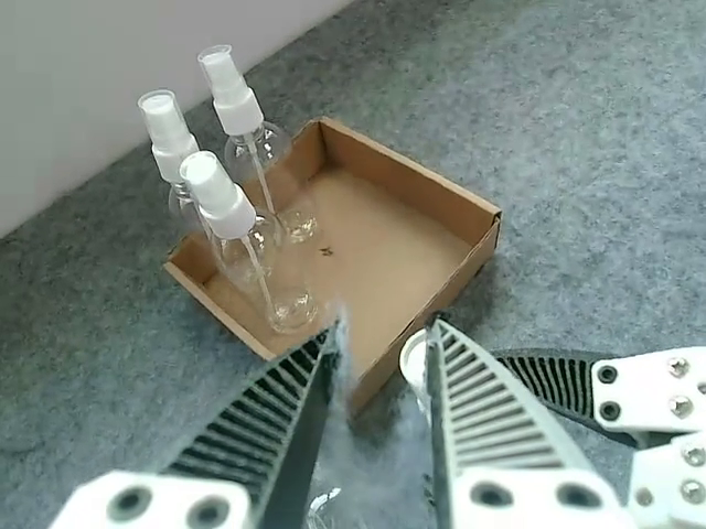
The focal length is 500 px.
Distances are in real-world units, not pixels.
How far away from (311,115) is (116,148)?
18.1 centimetres

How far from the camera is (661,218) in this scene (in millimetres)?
313

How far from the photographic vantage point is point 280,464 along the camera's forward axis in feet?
0.291

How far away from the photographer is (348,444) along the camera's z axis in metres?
0.280

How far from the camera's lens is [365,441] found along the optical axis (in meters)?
0.280

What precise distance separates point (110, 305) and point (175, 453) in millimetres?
315

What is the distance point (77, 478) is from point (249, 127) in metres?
0.234

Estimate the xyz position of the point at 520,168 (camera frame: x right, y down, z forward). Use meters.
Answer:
(0.119, -0.067, 0.353)

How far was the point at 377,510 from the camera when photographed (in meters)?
0.261

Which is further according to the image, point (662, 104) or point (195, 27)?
point (195, 27)

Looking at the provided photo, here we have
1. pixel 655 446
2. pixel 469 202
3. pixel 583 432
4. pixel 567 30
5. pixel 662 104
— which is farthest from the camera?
pixel 567 30

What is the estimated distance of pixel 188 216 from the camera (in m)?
0.279

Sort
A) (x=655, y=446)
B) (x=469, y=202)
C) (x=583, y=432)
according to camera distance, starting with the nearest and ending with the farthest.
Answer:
(x=655, y=446), (x=583, y=432), (x=469, y=202)

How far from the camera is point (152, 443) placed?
30.4 cm

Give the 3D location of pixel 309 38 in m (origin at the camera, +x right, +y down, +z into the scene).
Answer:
(-0.041, -0.216, 0.479)

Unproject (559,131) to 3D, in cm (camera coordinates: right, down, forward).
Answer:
(15.1, -9.6, 36.3)

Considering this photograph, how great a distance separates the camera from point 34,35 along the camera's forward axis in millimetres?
361

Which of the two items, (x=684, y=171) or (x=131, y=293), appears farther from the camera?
(x=131, y=293)

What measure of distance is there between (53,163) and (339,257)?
0.269 m

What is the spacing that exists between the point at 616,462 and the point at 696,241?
0.474ft

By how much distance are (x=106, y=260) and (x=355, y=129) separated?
0.222 meters

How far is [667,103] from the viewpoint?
357 millimetres
